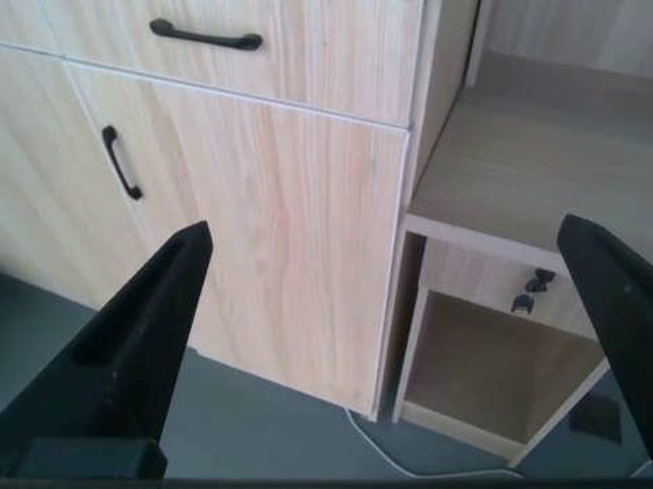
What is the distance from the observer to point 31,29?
51.6 cm

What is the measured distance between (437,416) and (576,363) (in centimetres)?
32.1

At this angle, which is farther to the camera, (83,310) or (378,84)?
(83,310)

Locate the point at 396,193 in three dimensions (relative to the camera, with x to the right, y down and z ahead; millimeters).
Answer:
(77, -54, 476)

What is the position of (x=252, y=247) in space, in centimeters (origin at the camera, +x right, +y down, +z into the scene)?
(-10.6, 0.7, 64.1)

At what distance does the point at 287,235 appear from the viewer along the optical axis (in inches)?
23.29

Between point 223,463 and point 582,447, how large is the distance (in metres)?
0.773

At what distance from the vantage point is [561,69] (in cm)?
68.5

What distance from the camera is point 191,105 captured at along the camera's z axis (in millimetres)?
496

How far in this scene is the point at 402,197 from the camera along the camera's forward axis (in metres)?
0.486

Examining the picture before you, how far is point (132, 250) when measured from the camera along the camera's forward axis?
2.582 ft

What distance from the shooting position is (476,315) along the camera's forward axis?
3.294 ft

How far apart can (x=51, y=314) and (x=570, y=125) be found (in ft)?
4.247

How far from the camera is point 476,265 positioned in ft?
1.677

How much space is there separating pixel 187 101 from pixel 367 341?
0.439 metres

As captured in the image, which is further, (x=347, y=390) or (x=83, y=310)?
(x=83, y=310)

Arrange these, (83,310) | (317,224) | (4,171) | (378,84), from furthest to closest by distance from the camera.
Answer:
(83,310)
(4,171)
(317,224)
(378,84)

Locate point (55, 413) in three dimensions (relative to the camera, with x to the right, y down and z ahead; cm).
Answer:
(-4.4, 2.7, 7.1)

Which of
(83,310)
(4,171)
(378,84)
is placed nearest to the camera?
(378,84)

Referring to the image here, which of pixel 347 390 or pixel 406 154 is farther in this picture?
pixel 347 390

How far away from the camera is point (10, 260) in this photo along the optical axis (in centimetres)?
108.8

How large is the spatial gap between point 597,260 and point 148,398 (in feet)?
0.364

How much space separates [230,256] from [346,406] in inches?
17.61
